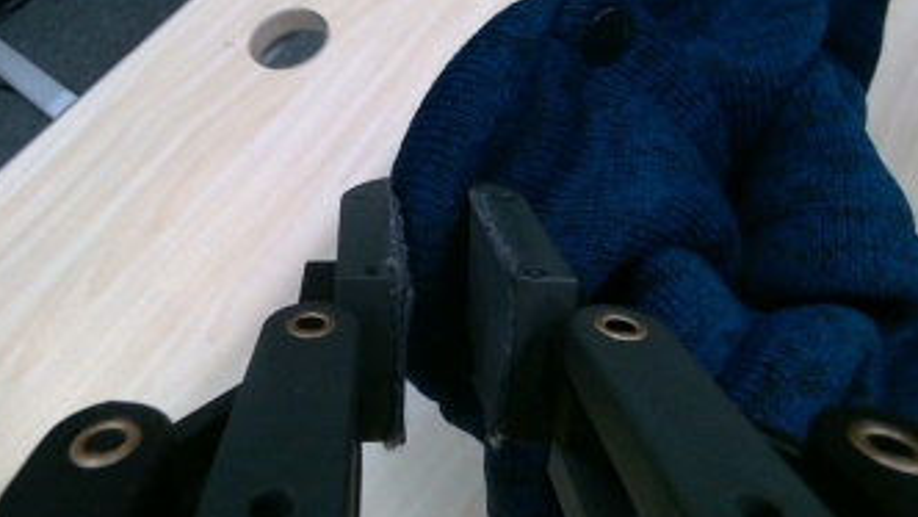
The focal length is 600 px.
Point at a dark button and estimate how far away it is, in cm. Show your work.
Pixel: (609, 34)
Edge pixels: (595, 63), (621, 11)
Size in pixels = √((621 - 595)² + (63 - 11)²) = 58 px
True size ≈ 1.0 cm
Depth = focal length · true size / size in pixels = 600 · 1.0 / 58 = 10.3 cm
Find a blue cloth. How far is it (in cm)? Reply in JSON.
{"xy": [651, 98], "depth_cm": 11.2}
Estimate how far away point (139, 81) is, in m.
0.37
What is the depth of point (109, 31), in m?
1.60
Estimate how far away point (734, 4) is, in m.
0.13
